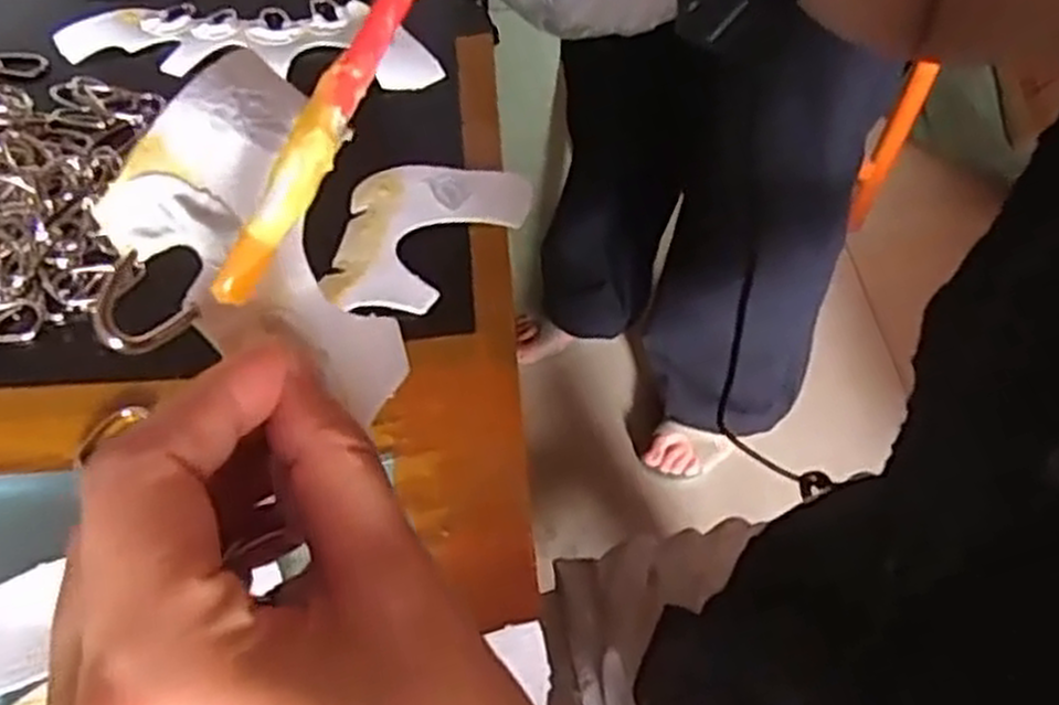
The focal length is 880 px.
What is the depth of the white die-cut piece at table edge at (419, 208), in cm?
44.3
